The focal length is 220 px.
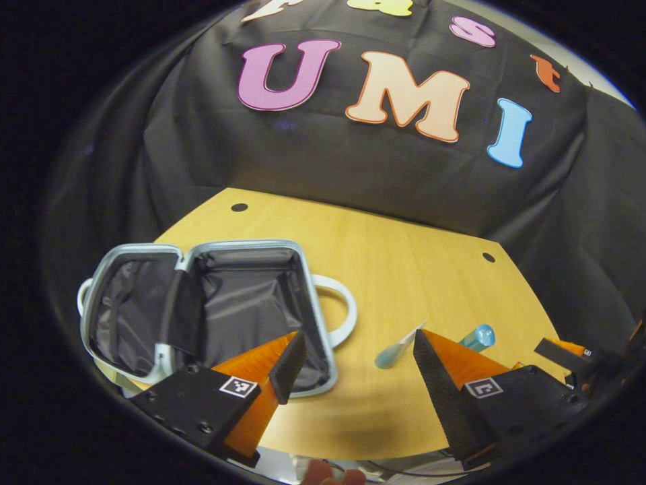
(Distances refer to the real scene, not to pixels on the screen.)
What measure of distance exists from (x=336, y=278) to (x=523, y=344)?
0.500 m

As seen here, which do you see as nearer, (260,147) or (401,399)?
(401,399)

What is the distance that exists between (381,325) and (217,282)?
0.323 m

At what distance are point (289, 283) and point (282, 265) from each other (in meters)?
0.048

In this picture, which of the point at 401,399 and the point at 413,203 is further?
the point at 413,203

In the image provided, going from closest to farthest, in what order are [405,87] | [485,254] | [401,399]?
[401,399] → [405,87] → [485,254]

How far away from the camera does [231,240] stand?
396mm

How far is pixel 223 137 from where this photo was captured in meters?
0.610

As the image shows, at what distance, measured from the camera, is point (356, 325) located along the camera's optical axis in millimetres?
353

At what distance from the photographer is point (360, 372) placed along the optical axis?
27.4 cm

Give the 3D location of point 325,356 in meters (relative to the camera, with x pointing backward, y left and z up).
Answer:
(-0.244, 0.003, -0.167)

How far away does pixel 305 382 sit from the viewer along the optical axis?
23.9cm

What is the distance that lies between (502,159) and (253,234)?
806 mm

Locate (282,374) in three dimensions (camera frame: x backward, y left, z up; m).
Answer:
(-0.090, 0.025, -0.075)

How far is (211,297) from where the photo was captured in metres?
0.347

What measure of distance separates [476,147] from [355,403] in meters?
0.777

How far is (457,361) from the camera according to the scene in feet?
0.254

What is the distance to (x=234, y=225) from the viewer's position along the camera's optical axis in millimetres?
572

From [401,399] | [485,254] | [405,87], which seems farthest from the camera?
[485,254]

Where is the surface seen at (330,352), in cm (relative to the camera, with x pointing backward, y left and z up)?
(-24.2, -0.3, -15.8)

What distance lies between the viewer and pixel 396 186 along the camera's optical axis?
0.630 meters

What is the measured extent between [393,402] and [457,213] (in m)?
0.678

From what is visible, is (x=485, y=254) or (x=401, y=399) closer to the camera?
(x=401, y=399)
